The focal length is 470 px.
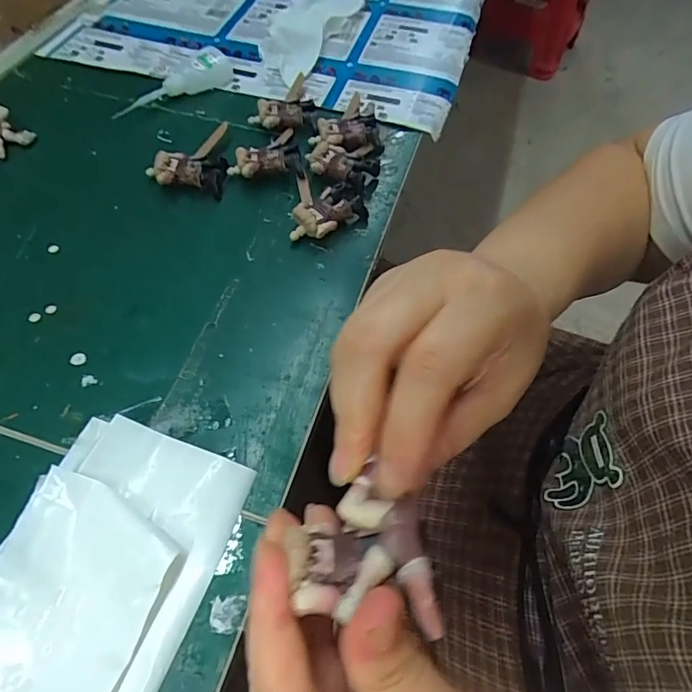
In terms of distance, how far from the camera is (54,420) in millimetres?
273

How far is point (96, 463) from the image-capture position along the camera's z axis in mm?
249

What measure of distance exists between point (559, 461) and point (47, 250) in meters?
0.377

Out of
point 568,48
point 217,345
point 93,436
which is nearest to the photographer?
point 93,436

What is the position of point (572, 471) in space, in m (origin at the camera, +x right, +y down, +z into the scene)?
(0.130, 0.072, 0.269)

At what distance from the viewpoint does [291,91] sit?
44.7cm

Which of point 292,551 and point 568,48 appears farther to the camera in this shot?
point 568,48

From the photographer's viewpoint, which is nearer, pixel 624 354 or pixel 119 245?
pixel 624 354

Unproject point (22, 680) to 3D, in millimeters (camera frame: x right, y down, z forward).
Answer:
(-142, 147, 205)

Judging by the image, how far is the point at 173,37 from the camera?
49.7 cm

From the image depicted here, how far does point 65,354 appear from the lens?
29.6 cm

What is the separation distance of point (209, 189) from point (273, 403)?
19.1 centimetres

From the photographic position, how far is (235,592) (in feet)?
0.760

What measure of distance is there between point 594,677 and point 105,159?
0.484 meters

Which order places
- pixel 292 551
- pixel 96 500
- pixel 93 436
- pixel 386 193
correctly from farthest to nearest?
pixel 386 193 → pixel 93 436 → pixel 96 500 → pixel 292 551

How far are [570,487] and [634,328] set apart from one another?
96mm

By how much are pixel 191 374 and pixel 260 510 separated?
0.096 metres

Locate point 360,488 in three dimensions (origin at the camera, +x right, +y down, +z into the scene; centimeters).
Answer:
(0.5, 4.9, 15.9)

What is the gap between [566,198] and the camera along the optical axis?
323 millimetres

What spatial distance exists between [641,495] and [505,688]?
0.136 m

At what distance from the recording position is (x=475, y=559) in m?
0.301

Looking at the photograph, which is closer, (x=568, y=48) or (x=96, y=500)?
(x=96, y=500)

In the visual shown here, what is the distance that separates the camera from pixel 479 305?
0.513ft
